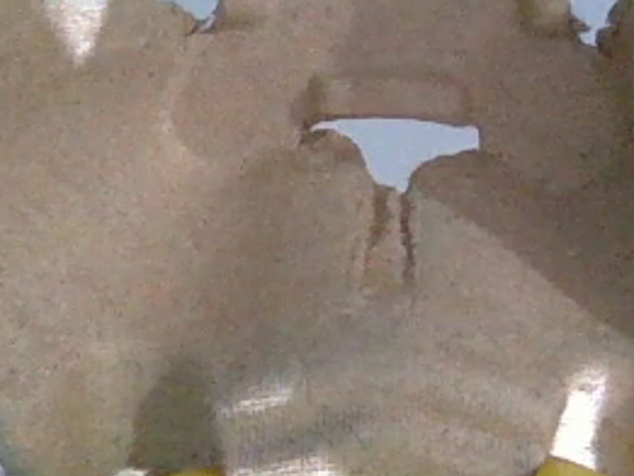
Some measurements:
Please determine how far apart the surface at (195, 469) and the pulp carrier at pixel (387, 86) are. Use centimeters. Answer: 5.1 cm
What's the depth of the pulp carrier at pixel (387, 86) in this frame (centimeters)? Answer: 11.5 cm
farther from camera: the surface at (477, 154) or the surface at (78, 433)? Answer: The surface at (477, 154)
